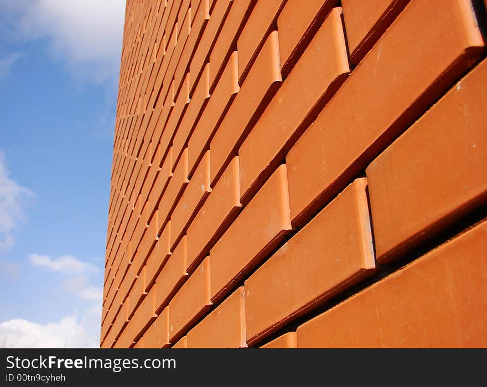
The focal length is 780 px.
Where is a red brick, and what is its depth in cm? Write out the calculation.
Position in the image: (295, 104)
Opposite edges: (242, 200), (340, 9)
Size in the image = sqrt((340 - 242)^2 + (200 - 9)^2) = 215 px
Physical size ≈ 19.5 cm
Depth = focal length * physical size / size in the image = 780 * 19.5 / 215 = 70.7 cm
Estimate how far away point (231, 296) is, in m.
0.818
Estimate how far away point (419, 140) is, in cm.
54.2
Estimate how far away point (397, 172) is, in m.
0.561
